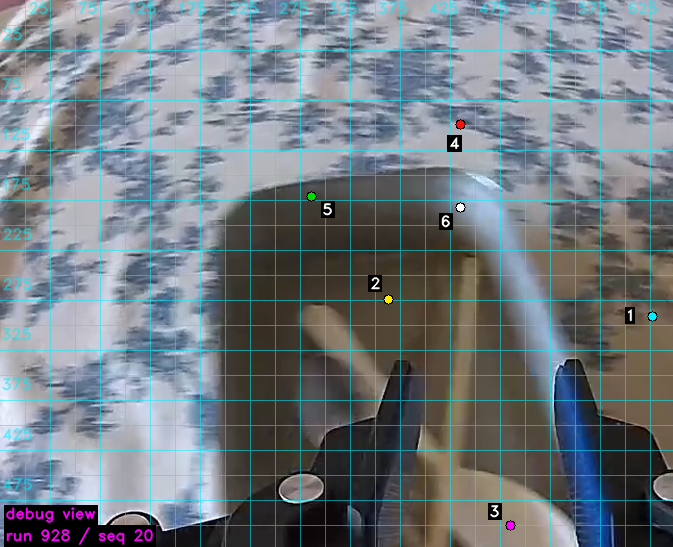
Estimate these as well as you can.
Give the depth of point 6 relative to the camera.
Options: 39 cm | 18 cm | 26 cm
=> 26 cm
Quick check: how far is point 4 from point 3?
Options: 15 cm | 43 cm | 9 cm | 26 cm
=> 26 cm
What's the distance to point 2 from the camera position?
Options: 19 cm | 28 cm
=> 28 cm
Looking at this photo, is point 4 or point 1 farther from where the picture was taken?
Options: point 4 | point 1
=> point 4
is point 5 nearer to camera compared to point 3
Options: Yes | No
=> No
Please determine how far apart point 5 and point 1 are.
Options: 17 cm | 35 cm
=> 17 cm
